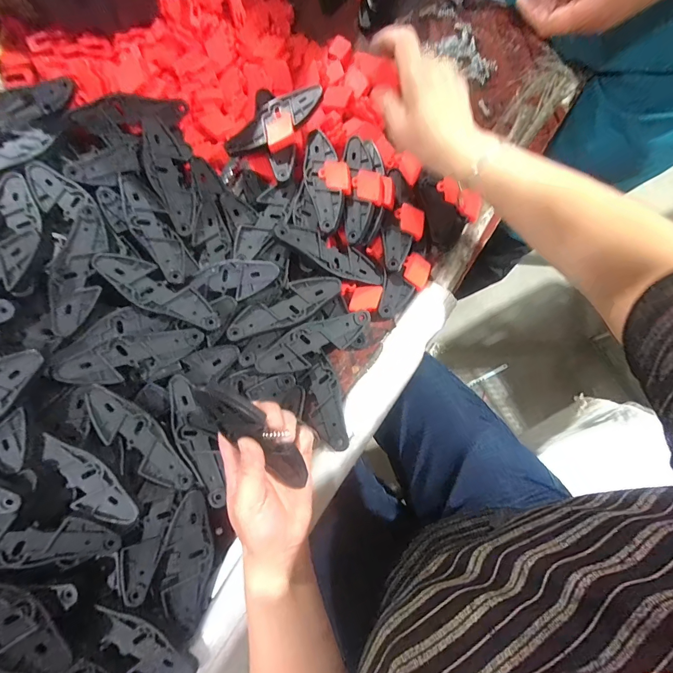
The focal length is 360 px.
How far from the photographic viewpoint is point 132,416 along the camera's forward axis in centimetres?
32.9

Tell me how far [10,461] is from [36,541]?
6.8cm

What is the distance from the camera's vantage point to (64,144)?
38.4cm

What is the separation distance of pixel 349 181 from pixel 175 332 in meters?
0.244

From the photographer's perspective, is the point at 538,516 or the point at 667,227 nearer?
the point at 538,516

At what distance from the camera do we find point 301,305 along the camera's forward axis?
0.374 m

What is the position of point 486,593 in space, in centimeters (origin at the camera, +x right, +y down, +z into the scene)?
(9.7, 16.6, 23.1)

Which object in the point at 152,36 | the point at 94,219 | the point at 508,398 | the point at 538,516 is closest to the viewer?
the point at 538,516

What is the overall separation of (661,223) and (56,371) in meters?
0.524

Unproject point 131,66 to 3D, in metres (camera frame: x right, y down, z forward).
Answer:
(-0.226, -0.297, 0.393)

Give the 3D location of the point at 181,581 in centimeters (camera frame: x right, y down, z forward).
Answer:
(-13.9, 22.0, 32.1)

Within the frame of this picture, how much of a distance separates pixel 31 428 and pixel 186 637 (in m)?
0.227

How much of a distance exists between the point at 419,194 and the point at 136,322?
0.335 m

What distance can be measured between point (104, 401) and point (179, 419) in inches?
2.63

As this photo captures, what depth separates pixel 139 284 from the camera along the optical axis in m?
0.343

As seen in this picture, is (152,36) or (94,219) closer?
(94,219)

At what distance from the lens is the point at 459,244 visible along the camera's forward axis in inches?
16.55

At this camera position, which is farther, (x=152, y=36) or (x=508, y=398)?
(x=508, y=398)

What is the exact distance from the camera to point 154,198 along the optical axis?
38.0 centimetres

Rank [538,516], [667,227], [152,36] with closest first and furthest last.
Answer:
[538,516]
[667,227]
[152,36]

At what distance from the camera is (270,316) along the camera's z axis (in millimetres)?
374

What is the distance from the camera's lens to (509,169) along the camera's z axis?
31.7 centimetres

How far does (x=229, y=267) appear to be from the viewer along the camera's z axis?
36.9 cm
